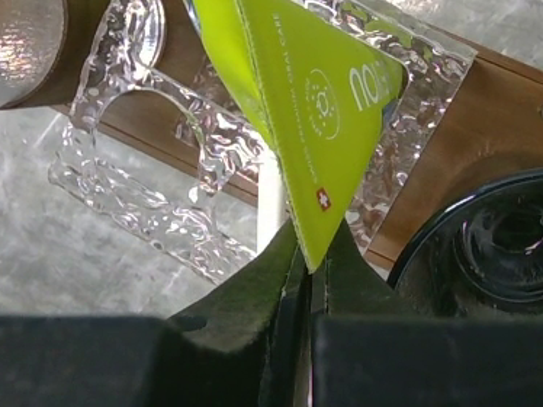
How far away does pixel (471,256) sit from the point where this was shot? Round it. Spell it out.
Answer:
Twenty-three centimetres
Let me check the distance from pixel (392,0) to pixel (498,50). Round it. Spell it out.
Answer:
Five centimetres
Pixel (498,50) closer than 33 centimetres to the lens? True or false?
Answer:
True
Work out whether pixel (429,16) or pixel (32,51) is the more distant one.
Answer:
Pixel (429,16)
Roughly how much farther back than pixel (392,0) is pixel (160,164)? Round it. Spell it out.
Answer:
Five centimetres
